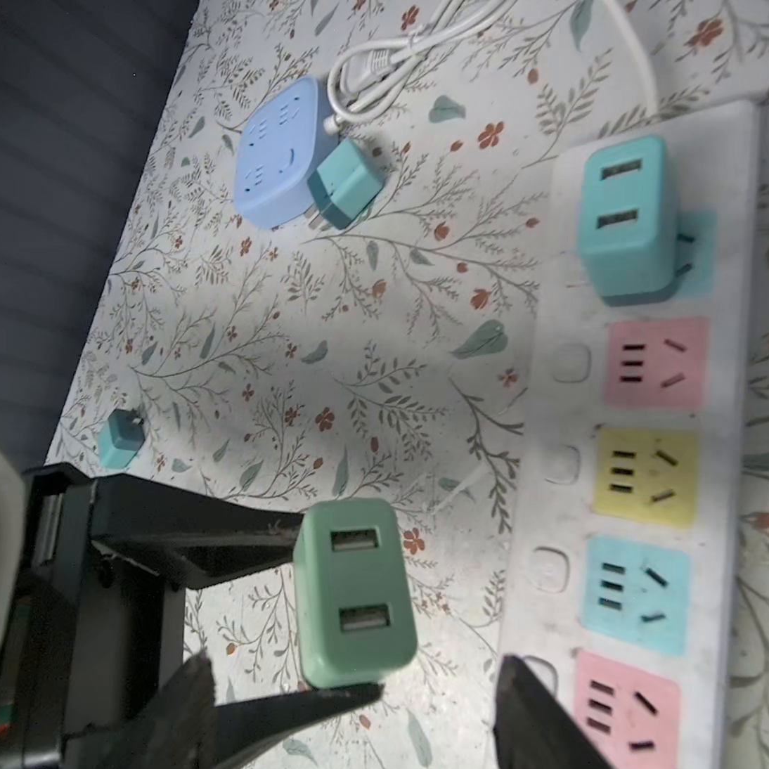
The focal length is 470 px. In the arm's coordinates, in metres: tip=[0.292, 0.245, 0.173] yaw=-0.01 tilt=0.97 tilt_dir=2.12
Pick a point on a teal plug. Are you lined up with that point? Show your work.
Teal plug: at (353, 602)
Where the gripper would land if lowered vertically: (400, 666)
Offset right in the image ≈ -0.009 m
Offset up in the image ≈ 0.013 m
Image right, in the arm's axes = (cos(yaw), sin(yaw)) = (cos(-0.01), sin(-0.01)) = (1.000, -0.010)
Image up, in the arm's axes = (-sin(yaw), cos(yaw)) = (0.010, 1.000)
Move = offset right × image right + offset up × image up = -0.009 × (1.000, -0.010) + 0.013 × (0.010, 1.000) = (-0.009, 0.013) m
Goal = tip + move = (0.292, 0.245) + (-0.009, 0.013) = (0.283, 0.258) m
Distance to move = √((-0.009)² + 0.013²) = 0.016 m
Lined up (within 0.02 m)? 0.016 < 0.02, so yes
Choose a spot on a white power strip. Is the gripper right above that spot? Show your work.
White power strip: at (559, 566)
Where the gripper would land if lowered vertically: (400, 666)
Offset right in the image ≈ 0.009 m
Offset up in the image ≈ 0.021 m
Image right, in the arm's axes = (cos(yaw), sin(yaw)) = (cos(-0.01), sin(-0.01)) = (1.000, -0.010)
Image up, in the arm's axes = (-sin(yaw), cos(yaw)) = (0.010, 1.000)
Move = offset right × image right + offset up × image up = 0.009 × (1.000, -0.010) + 0.021 × (0.010, 1.000) = (0.009, 0.021) m
Goal = tip + move = (0.292, 0.245) + (0.009, 0.021) = (0.301, 0.266) m
Distance to move = √(0.009² + 0.021²) = 0.023 m
Lined up (within 0.02 m)? 0.023 ≥ 0.02, so no
